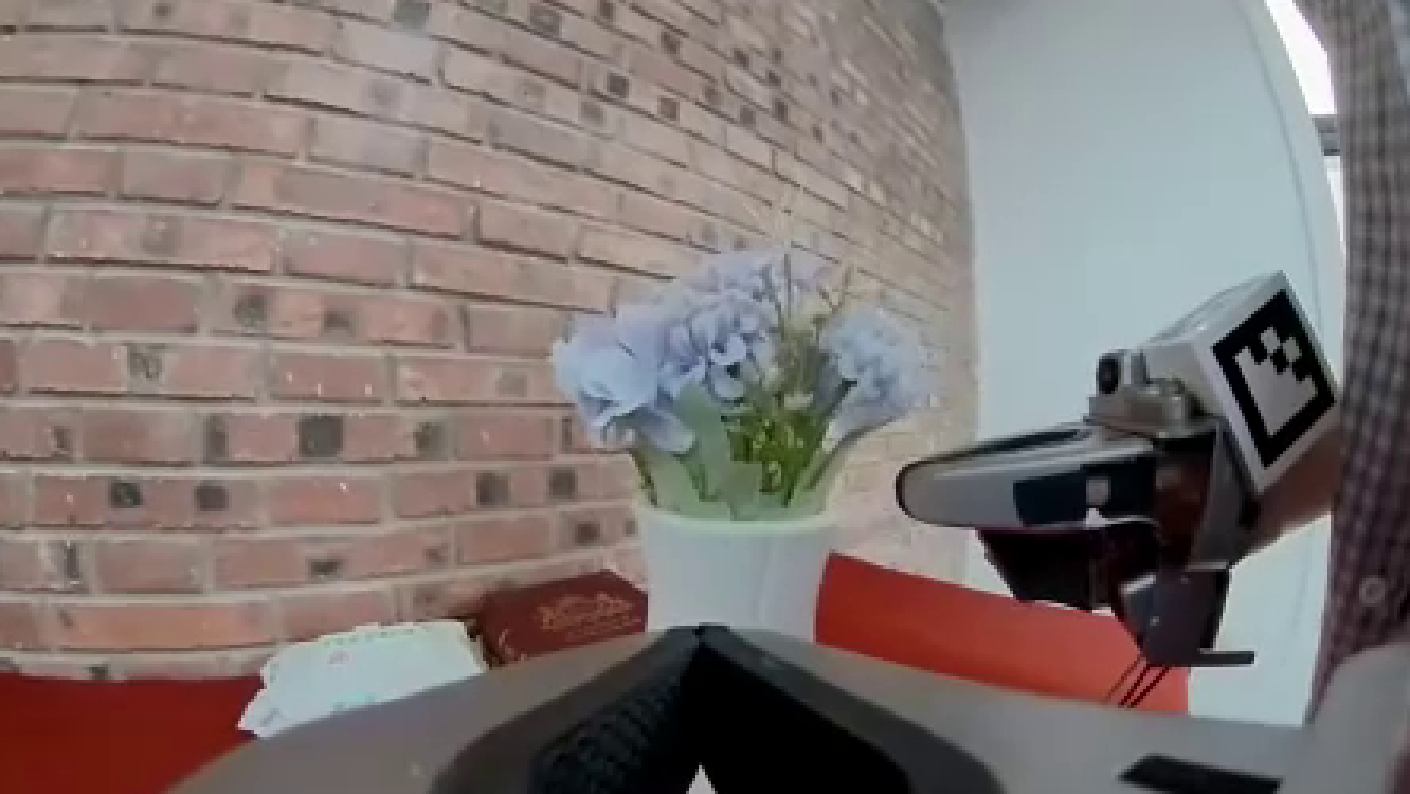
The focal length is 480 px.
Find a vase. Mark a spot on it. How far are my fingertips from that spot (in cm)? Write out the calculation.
Where the fingertips would meet: pixel (719, 623), depth ≈ 11.0 cm
Vase: pixel (731, 566), depth ≈ 14.8 cm
Forward = object depth - fingertip depth = 14.8 - 11.0 = 3.8 cm
Right of the fingertips ≈ 0.7 cm
Down from the fingertips ≈ -0.1 cm
Distance = √(forward² + right² + down²) = √(3.8² + 0.7² + (-0.1)²) = 3.9 cm
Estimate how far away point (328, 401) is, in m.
0.395
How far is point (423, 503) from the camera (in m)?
0.455
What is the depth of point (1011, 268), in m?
1.365
